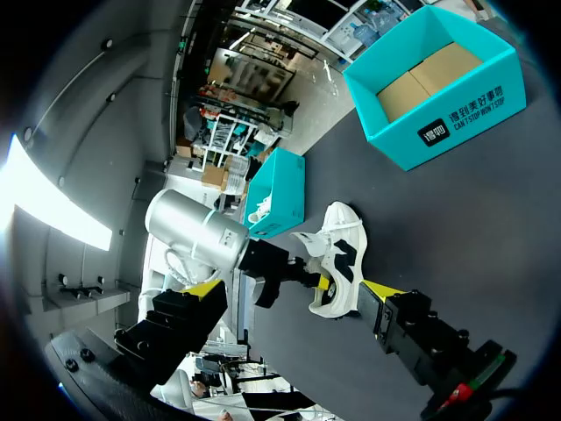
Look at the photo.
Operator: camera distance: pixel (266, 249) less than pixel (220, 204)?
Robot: yes
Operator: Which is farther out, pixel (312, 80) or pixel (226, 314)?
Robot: pixel (312, 80)
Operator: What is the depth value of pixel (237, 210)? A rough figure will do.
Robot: 2.0 m
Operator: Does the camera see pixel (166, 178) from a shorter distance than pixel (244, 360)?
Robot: no
